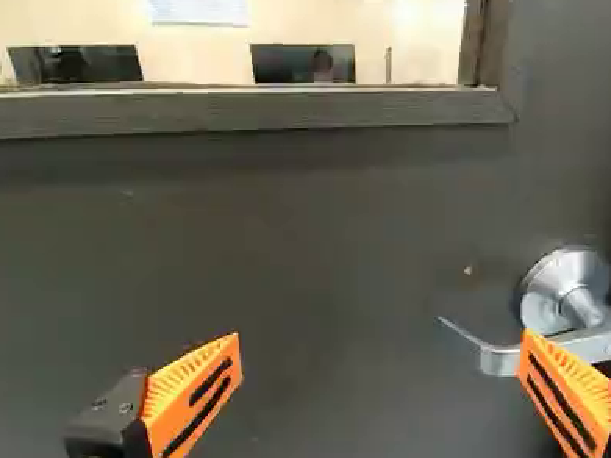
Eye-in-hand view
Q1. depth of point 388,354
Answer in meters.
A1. About 0.300 m

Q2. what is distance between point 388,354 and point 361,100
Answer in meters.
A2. About 0.199 m

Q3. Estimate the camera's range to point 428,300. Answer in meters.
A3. About 0.283 m

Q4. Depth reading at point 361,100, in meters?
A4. About 0.218 m

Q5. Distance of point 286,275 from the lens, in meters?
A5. About 0.266 m

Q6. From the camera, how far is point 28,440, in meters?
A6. About 0.304 m

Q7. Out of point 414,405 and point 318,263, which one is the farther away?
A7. Point 414,405

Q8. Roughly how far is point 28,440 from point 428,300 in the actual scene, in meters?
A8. About 0.319 m

